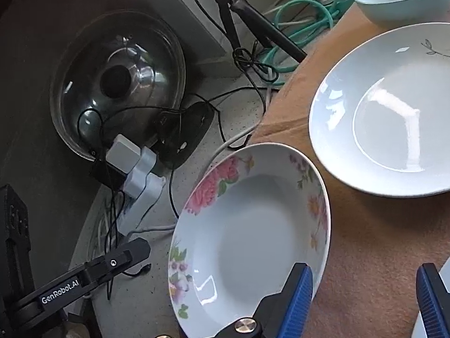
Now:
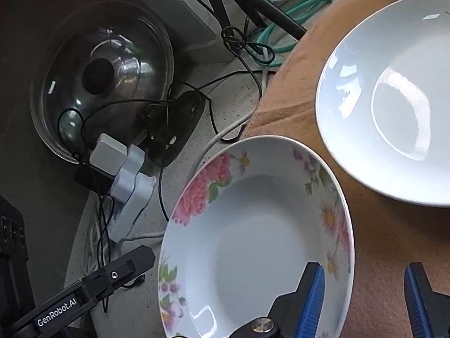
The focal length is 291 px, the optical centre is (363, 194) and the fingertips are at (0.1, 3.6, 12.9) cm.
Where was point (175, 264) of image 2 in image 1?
[185, 247]
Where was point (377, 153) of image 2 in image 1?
[354, 158]
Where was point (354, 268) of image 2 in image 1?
[329, 243]
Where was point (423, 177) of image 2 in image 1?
[389, 177]
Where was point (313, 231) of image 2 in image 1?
[302, 218]
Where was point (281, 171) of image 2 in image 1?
[280, 171]
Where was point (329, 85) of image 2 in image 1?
[320, 105]
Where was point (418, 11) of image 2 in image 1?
[397, 43]
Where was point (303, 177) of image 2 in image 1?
[297, 176]
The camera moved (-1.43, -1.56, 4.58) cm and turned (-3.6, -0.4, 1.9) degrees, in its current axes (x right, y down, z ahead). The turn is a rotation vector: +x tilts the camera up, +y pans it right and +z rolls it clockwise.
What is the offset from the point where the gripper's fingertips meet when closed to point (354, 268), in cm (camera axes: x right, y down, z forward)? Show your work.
In image 1: (329, 243)
Lens distortion: small
Without the rotation = (329, 243) rotated by (3.6, 0.4, -1.9) degrees = (333, 225)
Disparity in y = 225 - 268 = -43 px
Pixels from centre = 225 - 194 = 31 px
Depth = (focal length * move down - pixels from centre * move ahead) / disparity = (291 * (-1.56) - 31 * 4.58) / (-43) = (-453.96 - 141.98) / (-43) = -595.94 / (-43) = 13.9 cm
Right of the camera = (x - centre x) * depth / focal length = (354 - 363) * 13.9 / 291 = -0.4 cm
Down from the camera = (y - centre y) * depth / focal length = (268 - 194) * 13.9 / 291 = 3.5 cm
From the fingertips = (right, down, depth) - fingertips = (-0.4, 3.5, 13.9) - (0.1, 3.6, 12.9) = (-0.5, -0.1, 1.0) cm
Between the fingers? maybe
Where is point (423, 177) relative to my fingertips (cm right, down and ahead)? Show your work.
In image 1: (389, 177)
Lens distortion: small
Without the rotation = (389, 177) rotated by (3.6, 0.4, -1.9) degrees = (390, 158)
Disparity in x = 390 - 423 = -33 px
Pixels from centre = 390 - 363 = 27 px
Depth = (focal length * move right - pixels from centre * move ahead) / disparity = (291 * (-1.43) - 27 * 4.58) / (-33) = (-416.13 - 123.66) / (-33) = -539.79 / (-33) = 16.4 cm
Right of the camera = (x - centre x) * depth / focal length = (423 - 363) * 16.4 / 291 = 3.4 cm
Down from the camera = (y - centre y) * depth / focal length = (177 - 194) * 16.4 / 291 = -1.0 cm
From the fingertips = (right, down, depth) - fingertips = (3.4, -1.0, 16.4) - (0.1, 3.6, 12.9) = (3.3, -4.6, 3.5) cm
Between the fingers? no
